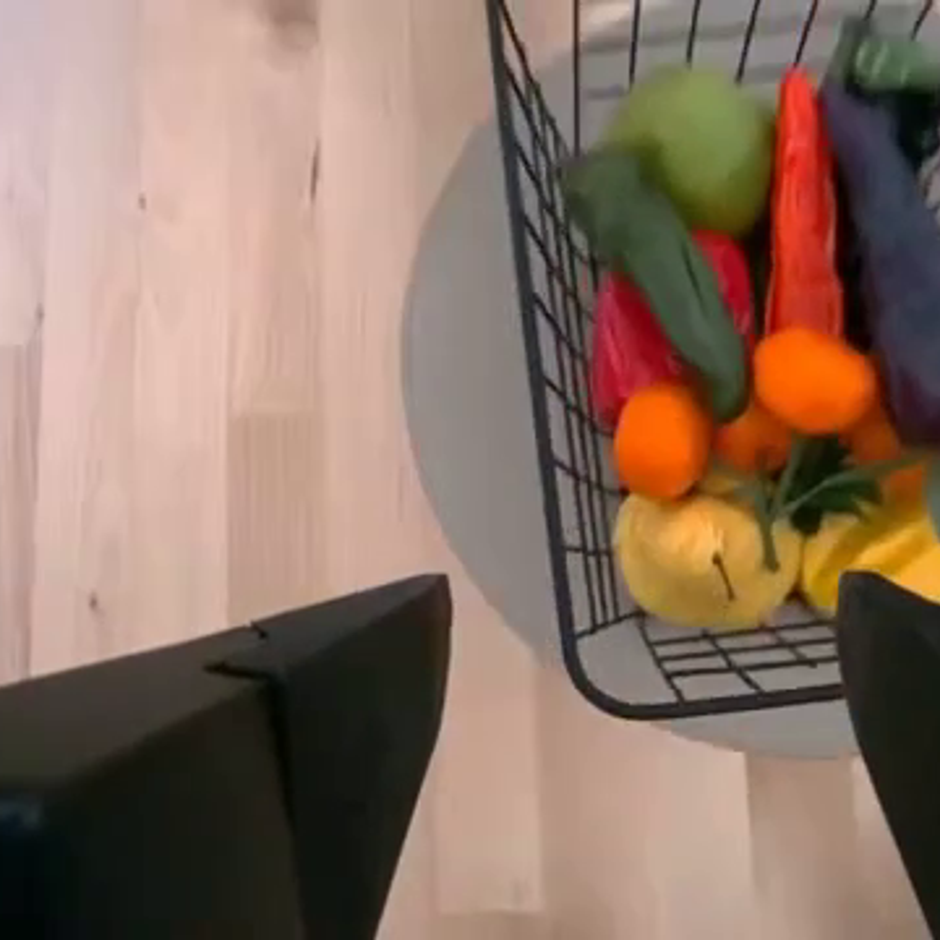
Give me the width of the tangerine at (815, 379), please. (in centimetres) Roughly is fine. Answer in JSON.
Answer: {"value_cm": 4}
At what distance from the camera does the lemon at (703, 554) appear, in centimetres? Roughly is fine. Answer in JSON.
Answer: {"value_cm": 31}
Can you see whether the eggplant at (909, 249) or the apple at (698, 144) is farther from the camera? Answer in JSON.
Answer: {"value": "apple"}
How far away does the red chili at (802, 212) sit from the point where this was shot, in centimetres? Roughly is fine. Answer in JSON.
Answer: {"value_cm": 32}
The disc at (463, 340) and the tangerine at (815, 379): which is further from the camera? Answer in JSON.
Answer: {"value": "disc"}
